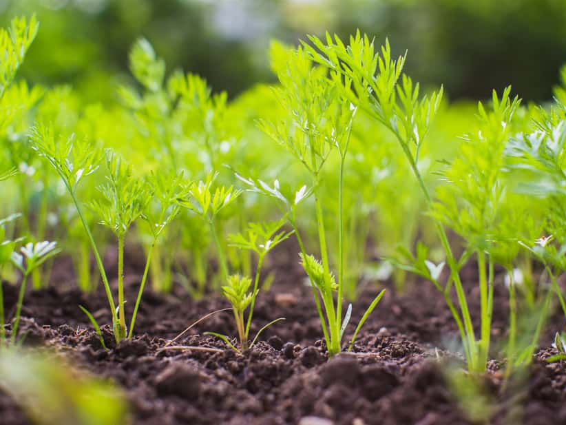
What depth does the camera see the plant stalk near (120, 289) at? No need to be exact. around 16 inches
How long is the young carrot plant near (409, 134), measured along its longest visible side? No need to be exact. around 6 inches
depth of the small pebble in soil near (178, 381)
No need to be exact. around 15 inches
wondering how long the plant stalk near (120, 289) is
No need to be exact. around 2 inches
Give the depth of the green stem near (340, 245) relative to the camera. No need to be exact. around 16 inches
